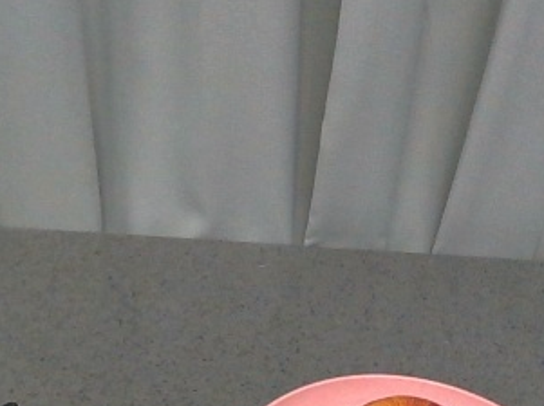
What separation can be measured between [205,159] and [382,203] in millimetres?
172

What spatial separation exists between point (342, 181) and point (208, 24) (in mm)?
183

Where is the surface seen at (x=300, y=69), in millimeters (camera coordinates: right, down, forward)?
(25, -115, 650)

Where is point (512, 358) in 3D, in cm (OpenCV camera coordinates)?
(19.2, 12.4, 57.0)

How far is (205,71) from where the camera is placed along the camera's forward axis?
64.1cm

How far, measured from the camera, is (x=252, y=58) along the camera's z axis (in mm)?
632

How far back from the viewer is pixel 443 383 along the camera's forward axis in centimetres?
48.7

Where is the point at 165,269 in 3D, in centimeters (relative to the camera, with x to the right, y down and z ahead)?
(-9.7, 6.1, 65.4)

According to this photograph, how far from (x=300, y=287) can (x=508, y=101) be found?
24.0 centimetres

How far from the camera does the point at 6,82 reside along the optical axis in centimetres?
64.8

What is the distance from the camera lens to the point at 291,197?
27.23 inches

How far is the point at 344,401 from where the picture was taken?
0.474 m

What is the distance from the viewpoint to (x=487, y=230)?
70.2 cm

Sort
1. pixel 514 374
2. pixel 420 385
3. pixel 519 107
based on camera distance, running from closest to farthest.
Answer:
pixel 420 385, pixel 514 374, pixel 519 107

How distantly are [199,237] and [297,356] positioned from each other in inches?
8.12

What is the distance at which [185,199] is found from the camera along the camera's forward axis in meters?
0.700

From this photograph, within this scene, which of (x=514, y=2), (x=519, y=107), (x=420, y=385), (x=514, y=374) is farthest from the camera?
(x=519, y=107)

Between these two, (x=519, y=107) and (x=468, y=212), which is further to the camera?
(x=468, y=212)

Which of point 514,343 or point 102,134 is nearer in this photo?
point 514,343

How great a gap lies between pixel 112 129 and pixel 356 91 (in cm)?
22.3

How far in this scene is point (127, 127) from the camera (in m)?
0.671

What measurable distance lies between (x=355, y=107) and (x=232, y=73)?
0.110m
